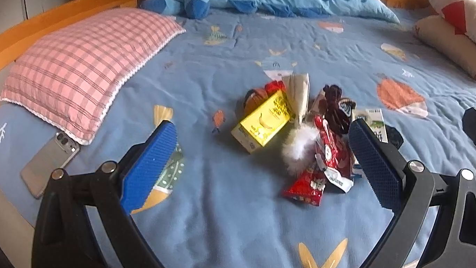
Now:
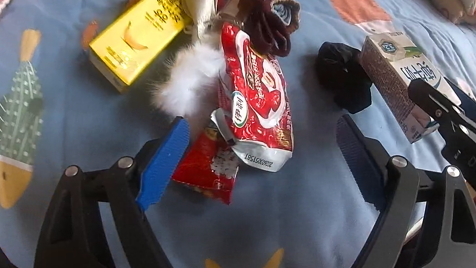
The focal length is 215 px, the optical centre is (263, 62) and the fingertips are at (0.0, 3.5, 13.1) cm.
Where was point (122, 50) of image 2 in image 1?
[259, 128]
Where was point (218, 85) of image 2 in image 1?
[315, 144]
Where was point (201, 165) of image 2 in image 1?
[304, 184]
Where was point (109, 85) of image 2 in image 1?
[241, 148]
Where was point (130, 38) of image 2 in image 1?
[263, 122]
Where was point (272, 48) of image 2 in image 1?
[340, 129]
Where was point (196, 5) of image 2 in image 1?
[297, 106]
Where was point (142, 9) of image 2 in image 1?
[266, 107]
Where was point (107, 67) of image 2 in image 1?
[251, 136]
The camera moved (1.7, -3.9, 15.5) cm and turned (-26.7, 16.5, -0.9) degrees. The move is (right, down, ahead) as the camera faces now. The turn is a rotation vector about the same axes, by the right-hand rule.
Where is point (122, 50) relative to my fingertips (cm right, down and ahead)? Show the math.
In image 1: (259, 128)
Lens distortion: too large to triangulate
Depth ~ 14.4 cm
Right of the camera ~ -11.2 cm
Down from the camera ~ -0.9 cm
From the fingertips = (right, down, depth) - fingertips = (-11.2, -0.9, 14.4) - (0.0, 3.5, 13.1) = (-11.2, -4.4, 1.3) cm
Between the fingers? no
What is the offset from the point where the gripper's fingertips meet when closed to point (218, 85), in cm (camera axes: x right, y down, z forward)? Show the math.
In image 1: (315, 144)
Lens distortion: too large to triangulate
Depth ~ 14.1 cm
Right of the camera = (x - centre x) * depth / focal length = (218 - 263) * 14.1 / 215 = -3.0 cm
Down from the camera = (y - centre y) * depth / focal length = (85 - 62) * 14.1 / 215 = 1.5 cm
From the fingertips = (right, down, depth) - fingertips = (-3.0, 1.5, 14.1) - (0.0, 3.5, 13.1) = (-3.0, -2.0, 1.0) cm
Between the fingers? no
